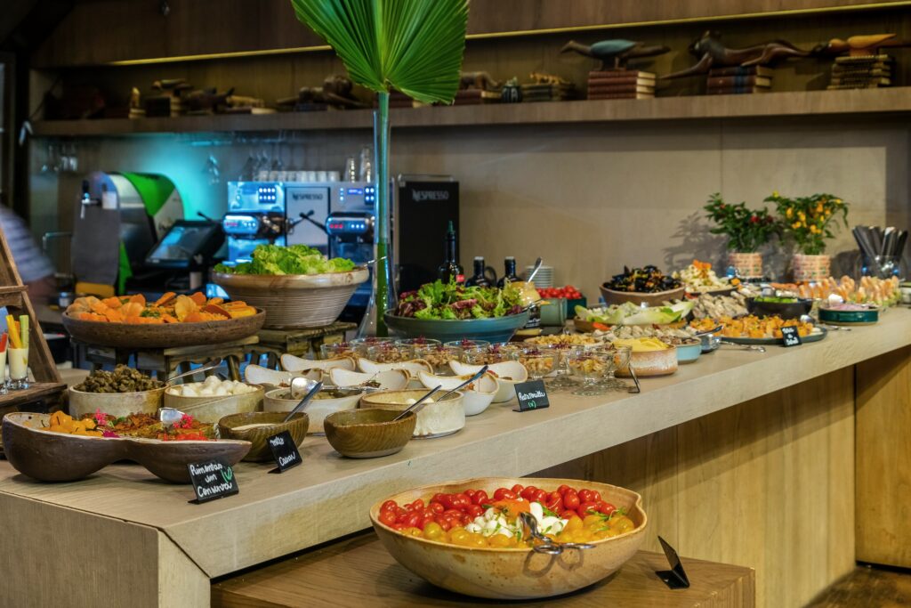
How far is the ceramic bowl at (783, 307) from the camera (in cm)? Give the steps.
Edge pixels: (747, 306), (811, 309)
Actual span ≈ 22.4 cm
Span in the image = √((811 − 747)² + (309 − 306)²) = 64 px
Focal length ≈ 1160 px
Depth = focal length × actual span ÷ span in the image = 1160 × 22.4 ÷ 64 = 406.0 cm
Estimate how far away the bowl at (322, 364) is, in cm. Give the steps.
Edge pixels: (280, 362), (355, 366)
Actual span ≈ 17.3 cm
Span in the image = √((355 − 280)² + (366 − 362)²) = 75 px
Depth = focal length × actual span ÷ span in the image = 1160 × 17.3 ÷ 75 = 267.6 cm
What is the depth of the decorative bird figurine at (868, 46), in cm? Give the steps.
Edge pixels: (814, 48), (910, 41)
Actual span ≈ 38.9 cm
Span in the image = √((910 − 814)² + (48 − 41)²) = 96 px
Depth = focal length × actual span ÷ span in the image = 1160 × 38.9 ÷ 96 = 470.0 cm
